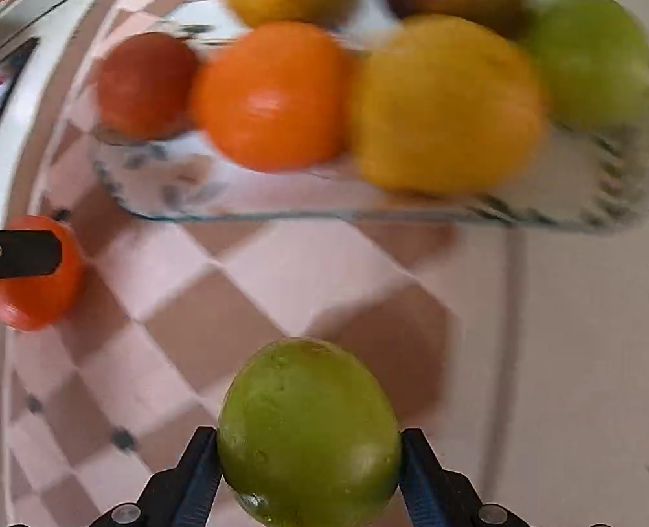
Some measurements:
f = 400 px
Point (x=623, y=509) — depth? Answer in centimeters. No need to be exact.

Around 10 centimeters.

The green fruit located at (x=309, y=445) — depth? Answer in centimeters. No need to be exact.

Around 8 centimeters.

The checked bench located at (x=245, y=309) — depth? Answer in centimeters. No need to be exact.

Around 15 centimeters.

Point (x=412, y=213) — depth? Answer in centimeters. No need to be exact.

Around 14 centimeters.

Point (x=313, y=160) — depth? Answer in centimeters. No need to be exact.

Around 12 centimeters.

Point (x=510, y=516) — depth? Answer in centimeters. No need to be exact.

Around 6 centimeters.

